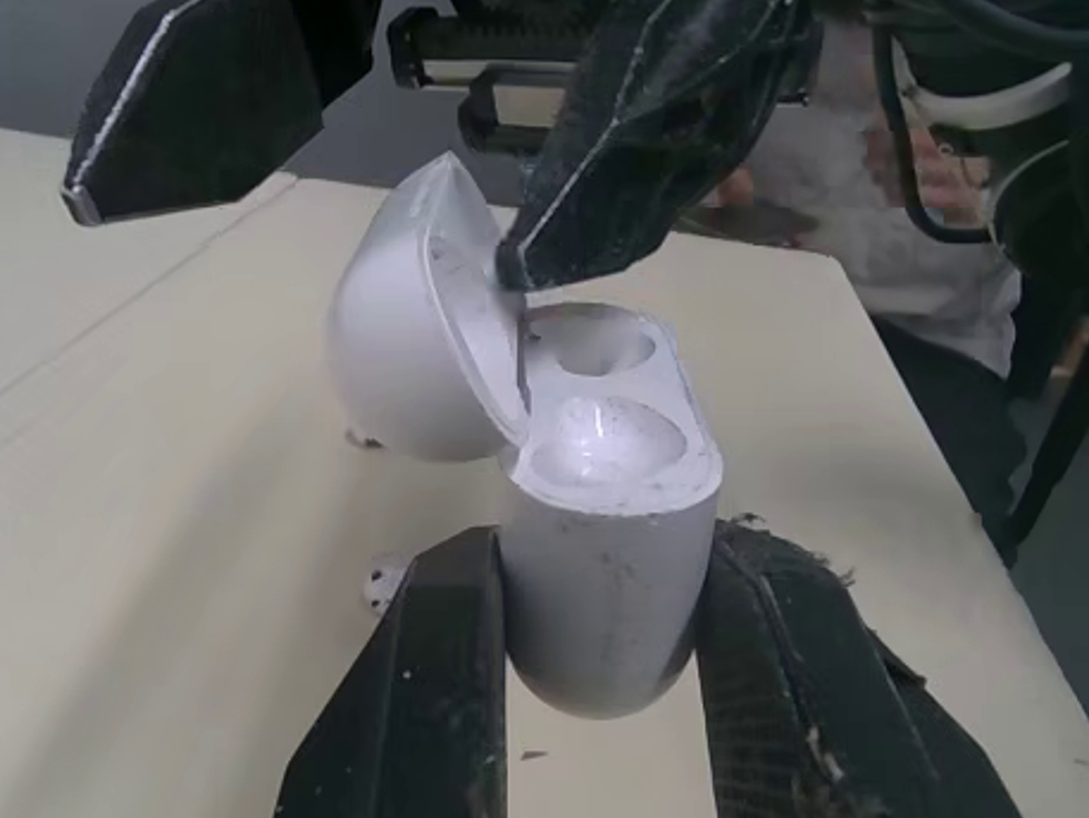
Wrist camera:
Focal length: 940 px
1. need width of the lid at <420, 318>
About 0.020 m.
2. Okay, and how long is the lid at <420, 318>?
About 0.029 m.
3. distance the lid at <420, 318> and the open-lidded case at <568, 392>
About 0.015 m.
